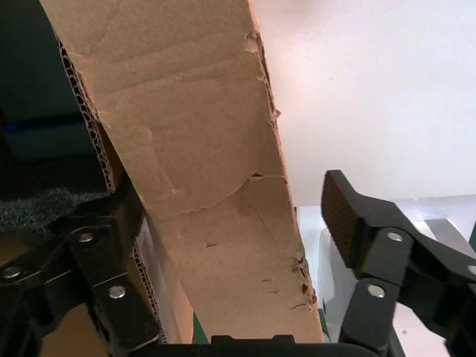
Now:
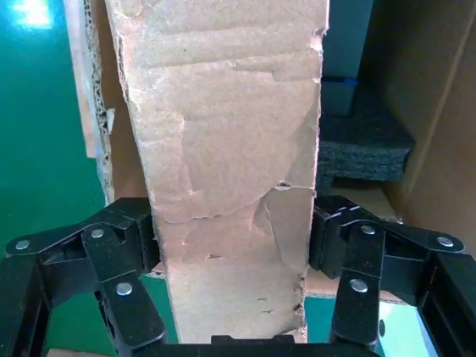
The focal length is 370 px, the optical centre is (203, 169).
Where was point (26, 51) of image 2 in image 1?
out of view
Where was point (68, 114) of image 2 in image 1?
out of view
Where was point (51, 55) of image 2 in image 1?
out of view
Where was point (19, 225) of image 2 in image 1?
out of view
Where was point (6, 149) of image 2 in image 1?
out of view
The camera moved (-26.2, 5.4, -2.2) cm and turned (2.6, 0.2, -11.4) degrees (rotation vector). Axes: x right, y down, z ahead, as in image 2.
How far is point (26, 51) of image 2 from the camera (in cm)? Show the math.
Same point in image 1: out of view, so can't triangulate
Depth ≈ 116.8 cm
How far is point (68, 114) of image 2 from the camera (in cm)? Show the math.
Same point in image 1: out of view, so can't triangulate
Depth ≈ 126.8 cm
